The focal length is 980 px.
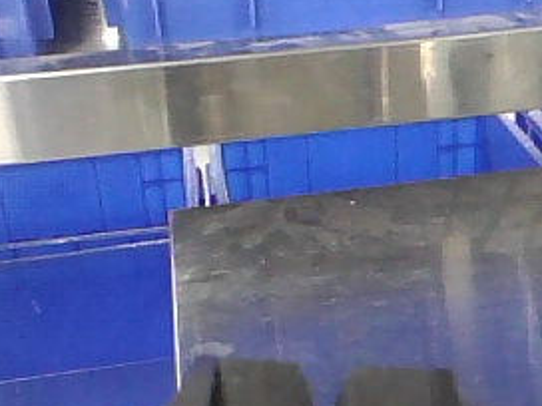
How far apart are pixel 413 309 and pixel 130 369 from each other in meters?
0.759

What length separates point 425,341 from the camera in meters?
0.511

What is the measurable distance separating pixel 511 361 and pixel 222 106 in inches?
10.12

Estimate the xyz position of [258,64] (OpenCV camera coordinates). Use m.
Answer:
(-0.009, -0.089, 0.631)

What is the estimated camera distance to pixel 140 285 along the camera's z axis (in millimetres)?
1196

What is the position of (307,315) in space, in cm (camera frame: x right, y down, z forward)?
(2.0, 6.3, 54.1)

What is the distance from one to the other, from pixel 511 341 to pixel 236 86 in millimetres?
246

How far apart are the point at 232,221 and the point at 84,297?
0.590 m

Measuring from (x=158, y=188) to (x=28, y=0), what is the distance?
910 millimetres

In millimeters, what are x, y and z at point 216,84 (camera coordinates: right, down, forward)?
(-36, -76, 633)

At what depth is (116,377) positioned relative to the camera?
1228 millimetres

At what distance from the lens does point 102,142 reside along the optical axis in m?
0.640

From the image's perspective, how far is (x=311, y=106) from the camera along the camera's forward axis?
0.647 metres

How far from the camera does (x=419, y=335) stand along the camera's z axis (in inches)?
20.36

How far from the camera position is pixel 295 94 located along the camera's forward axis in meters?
0.642

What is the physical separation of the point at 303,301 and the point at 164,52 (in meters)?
0.207

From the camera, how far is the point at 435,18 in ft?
2.267

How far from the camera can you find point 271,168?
1.329m
